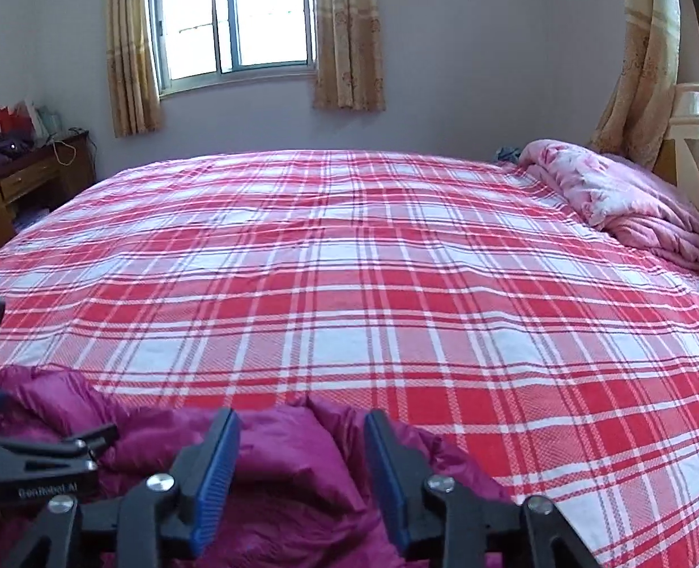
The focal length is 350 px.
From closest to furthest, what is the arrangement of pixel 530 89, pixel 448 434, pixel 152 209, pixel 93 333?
pixel 448 434
pixel 93 333
pixel 152 209
pixel 530 89

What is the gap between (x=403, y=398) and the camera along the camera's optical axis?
0.236 meters

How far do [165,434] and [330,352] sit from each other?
0.145m

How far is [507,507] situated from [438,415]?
0.160 m

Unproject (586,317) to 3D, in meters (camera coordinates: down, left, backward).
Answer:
(0.028, -0.276, -0.333)

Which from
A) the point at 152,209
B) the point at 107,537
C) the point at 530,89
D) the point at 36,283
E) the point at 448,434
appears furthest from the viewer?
the point at 530,89

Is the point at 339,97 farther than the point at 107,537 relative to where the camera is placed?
Yes

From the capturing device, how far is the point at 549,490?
6.75 inches

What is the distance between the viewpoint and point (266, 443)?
0.151 meters

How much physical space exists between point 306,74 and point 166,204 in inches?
56.12

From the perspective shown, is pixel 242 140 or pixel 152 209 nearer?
pixel 152 209

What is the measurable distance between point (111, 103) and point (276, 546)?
233.0 centimetres

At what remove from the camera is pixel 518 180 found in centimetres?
85.4

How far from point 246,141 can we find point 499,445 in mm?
1980

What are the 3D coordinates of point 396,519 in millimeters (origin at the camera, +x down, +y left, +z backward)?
(54, -13, -68)

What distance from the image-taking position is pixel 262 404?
0.229 m

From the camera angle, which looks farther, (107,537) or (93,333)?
(93,333)

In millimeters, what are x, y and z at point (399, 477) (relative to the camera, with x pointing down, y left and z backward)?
(49, -15, -80)

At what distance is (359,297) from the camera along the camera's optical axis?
340 mm

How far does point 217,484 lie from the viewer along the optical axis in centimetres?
7.8

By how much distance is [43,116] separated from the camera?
1460 mm

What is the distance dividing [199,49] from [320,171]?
159.8cm

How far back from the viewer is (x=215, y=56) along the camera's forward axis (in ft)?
5.278
